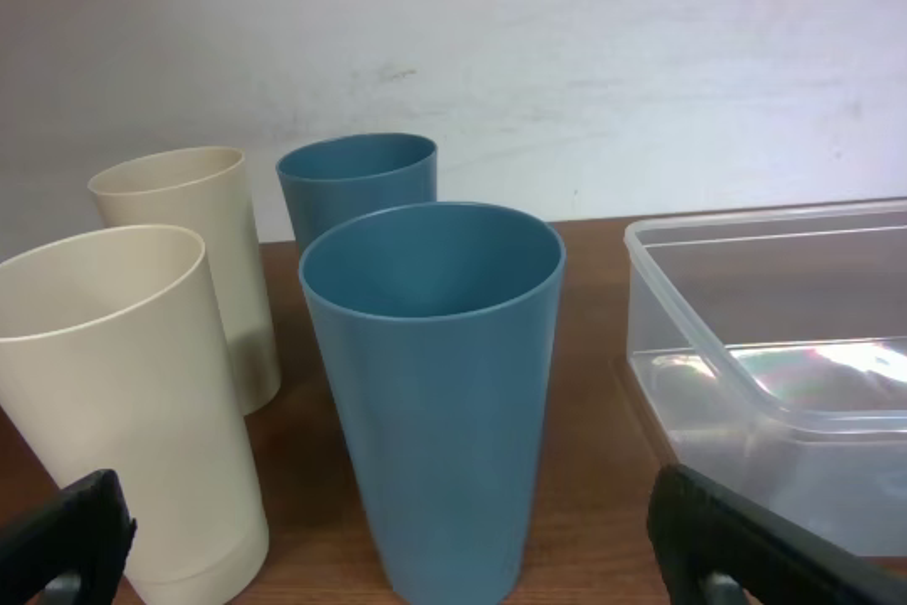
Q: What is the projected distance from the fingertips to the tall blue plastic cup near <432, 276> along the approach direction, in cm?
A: 15.1 centimetres
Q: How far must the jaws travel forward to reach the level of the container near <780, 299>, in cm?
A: 25.7 centimetres
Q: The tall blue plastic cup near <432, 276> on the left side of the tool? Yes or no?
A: no
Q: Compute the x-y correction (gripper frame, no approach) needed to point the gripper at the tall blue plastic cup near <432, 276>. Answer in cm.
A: 1.7 centimetres right, then 2.3 centimetres down
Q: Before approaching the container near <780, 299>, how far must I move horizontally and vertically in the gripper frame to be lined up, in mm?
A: 258 millimetres right, then 85 millimetres down
